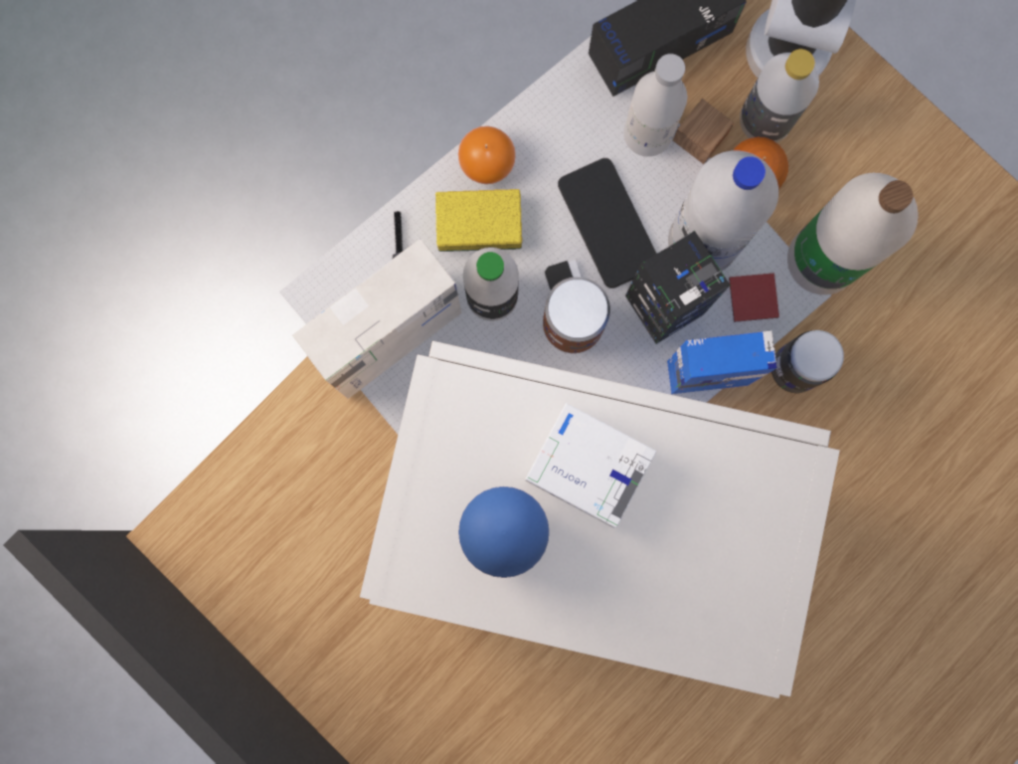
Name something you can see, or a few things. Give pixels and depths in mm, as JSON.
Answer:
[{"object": "jar", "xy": [807, 361], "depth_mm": 1475}, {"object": "plug", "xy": [561, 273], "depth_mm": 1599}]

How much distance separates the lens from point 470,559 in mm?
1049

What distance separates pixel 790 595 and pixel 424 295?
52.4cm

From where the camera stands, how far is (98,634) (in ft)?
4.057

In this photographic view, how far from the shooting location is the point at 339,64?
8.172 ft

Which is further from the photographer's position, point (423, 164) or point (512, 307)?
point (423, 164)

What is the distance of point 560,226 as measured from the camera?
1.616 meters

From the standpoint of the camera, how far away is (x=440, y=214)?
5.189ft

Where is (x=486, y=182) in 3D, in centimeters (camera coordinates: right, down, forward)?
(-2.7, -23.9, 158.5)

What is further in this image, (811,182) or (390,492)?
(811,182)

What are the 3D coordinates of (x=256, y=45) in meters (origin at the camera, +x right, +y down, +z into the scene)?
(-0.475, -0.635, 2.495)

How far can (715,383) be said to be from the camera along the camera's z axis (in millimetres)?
1517

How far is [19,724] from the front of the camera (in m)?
2.354

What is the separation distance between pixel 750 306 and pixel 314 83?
120.1 centimetres

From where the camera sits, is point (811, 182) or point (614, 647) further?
point (811, 182)

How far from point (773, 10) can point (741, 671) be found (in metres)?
0.780

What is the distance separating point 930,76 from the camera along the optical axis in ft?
8.166

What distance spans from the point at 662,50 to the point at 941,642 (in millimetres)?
771
